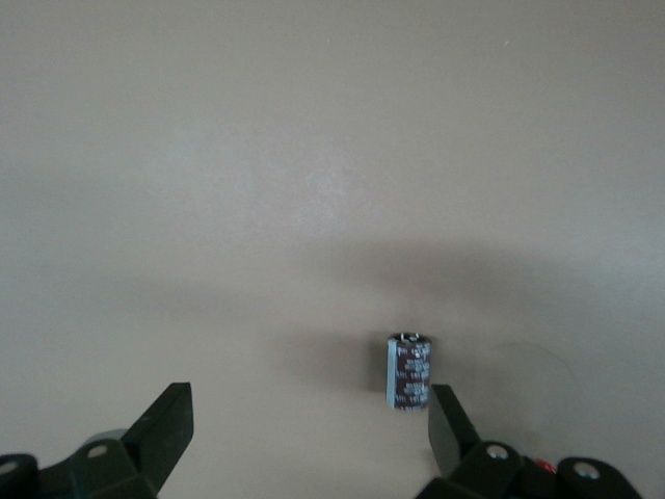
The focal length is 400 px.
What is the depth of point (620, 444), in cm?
28.0
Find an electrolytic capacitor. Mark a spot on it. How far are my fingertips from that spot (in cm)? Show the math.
Where the fingertips would meet: at (310, 406), depth ≈ 16.4 cm
Electrolytic capacitor: at (410, 371), depth ≈ 26.9 cm
Forward = object depth - fingertip depth = 26.9 - 16.4 = 10.5 cm
Right of the fingertips ≈ 6.0 cm
Down from the fingertips ≈ 1.6 cm
Straight-line distance = √(forward² + right² + down²) = √(10.5² + 6.0² + 1.6²) = 12.2 cm
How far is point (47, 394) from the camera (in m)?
0.323
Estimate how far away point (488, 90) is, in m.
0.276
